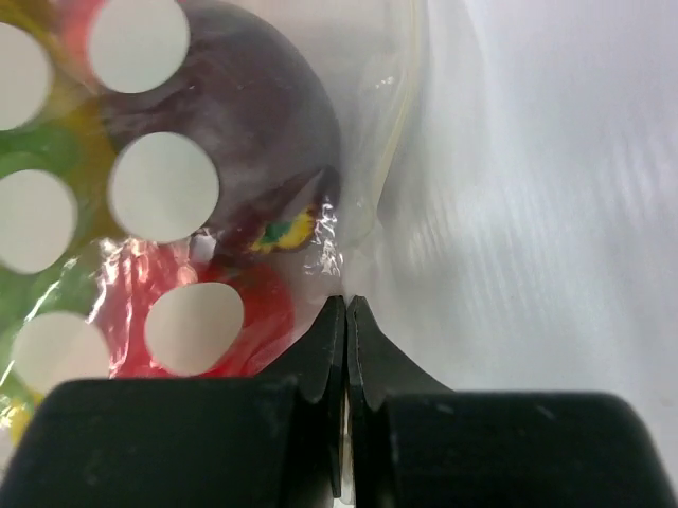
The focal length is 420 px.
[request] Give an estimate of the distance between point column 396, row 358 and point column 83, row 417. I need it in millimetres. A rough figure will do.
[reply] roughly 66 mm
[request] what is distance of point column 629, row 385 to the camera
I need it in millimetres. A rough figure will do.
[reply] roughly 149 mm
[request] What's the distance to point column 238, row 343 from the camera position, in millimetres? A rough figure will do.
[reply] roughly 119 mm
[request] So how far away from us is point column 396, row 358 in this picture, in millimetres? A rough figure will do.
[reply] roughly 90 mm
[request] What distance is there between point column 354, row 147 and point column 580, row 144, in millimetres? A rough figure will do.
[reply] roughly 84 mm
